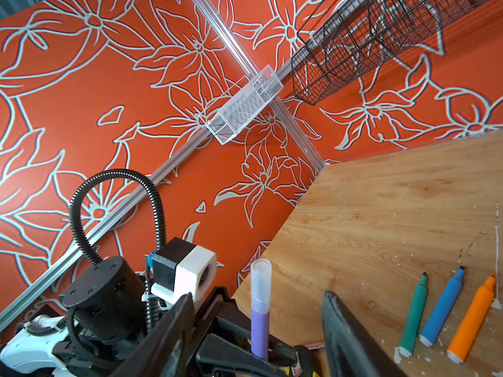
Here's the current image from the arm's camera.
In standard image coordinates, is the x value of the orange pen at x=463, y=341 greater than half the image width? Yes.
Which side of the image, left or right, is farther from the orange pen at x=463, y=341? Left.
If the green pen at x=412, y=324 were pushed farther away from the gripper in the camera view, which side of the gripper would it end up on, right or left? Right.
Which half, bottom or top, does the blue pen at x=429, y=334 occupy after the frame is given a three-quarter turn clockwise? Top.
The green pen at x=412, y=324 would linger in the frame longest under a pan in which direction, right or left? Right.
